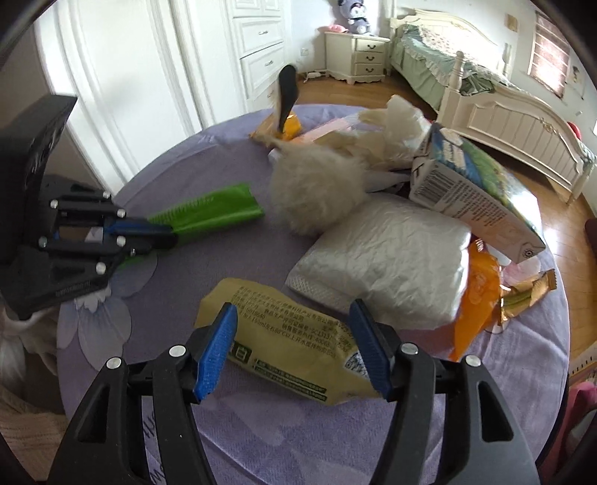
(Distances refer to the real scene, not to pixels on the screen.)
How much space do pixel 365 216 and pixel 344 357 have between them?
0.266ft

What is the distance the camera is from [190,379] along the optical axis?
0.060 meters

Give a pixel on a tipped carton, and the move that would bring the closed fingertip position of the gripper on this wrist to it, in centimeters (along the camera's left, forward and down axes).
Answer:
[474, 194], offset (-10.1, -3.3, -6.7)

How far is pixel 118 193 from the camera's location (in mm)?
216

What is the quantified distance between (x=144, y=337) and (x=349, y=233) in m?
0.157

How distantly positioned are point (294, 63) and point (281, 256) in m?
2.384

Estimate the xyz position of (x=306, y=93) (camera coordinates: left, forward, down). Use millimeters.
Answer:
(-124, 1746, -1415)

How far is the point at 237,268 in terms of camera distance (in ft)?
0.521

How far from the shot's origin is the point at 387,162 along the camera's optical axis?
0.469 feet

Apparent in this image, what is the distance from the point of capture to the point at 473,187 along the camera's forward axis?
9.4 cm

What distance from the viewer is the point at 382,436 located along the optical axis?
0.091 meters

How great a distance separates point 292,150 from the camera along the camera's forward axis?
0.135 m

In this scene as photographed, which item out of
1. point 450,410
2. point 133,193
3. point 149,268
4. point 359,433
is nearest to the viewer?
point 450,410

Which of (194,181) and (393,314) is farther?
(194,181)

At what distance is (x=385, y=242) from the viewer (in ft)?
0.384

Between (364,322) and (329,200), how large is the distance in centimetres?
7.2

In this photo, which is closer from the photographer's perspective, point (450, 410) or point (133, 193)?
point (450, 410)

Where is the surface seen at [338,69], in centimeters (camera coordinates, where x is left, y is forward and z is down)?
(-49.6, 188.6, -194.8)

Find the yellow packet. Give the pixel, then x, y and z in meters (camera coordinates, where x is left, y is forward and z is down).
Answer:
(284, 336), at (0.004, 0.111, 0.045)
